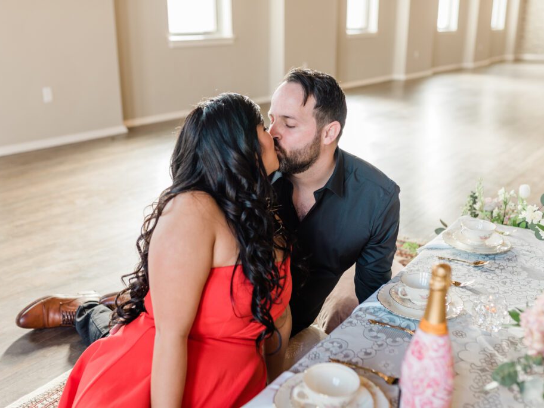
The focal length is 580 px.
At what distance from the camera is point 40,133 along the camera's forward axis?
19.1 feet

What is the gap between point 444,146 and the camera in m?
6.21

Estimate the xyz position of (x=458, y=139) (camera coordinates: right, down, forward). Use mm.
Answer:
(2099, -722, 6524)

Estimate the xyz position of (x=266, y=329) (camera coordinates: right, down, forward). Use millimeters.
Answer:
(-12, 300, 1384)

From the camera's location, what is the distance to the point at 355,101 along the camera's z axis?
9.15 m

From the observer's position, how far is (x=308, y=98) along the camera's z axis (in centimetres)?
180

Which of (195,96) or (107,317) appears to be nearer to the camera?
(107,317)

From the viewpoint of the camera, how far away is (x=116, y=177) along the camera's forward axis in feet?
16.0

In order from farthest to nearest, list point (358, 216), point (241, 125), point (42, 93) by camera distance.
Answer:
point (42, 93) > point (358, 216) > point (241, 125)

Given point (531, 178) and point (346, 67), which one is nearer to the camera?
point (531, 178)

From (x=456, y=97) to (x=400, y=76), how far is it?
9.20 feet

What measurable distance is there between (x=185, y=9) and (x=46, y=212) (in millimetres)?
4241

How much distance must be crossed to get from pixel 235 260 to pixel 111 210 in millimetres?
3013

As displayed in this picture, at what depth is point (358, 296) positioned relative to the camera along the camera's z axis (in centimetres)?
201

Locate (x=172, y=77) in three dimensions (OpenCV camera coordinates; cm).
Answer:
(-125, -159, 728)

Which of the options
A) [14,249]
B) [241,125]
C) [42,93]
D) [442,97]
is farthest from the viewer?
[442,97]

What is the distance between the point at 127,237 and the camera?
361 centimetres

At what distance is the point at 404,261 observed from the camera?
10.6 ft

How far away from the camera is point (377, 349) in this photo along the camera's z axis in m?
1.17

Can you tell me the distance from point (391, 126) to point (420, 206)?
3163 mm

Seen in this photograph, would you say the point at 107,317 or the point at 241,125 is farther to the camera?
the point at 107,317

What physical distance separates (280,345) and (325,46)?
8720mm

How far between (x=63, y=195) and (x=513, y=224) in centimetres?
341
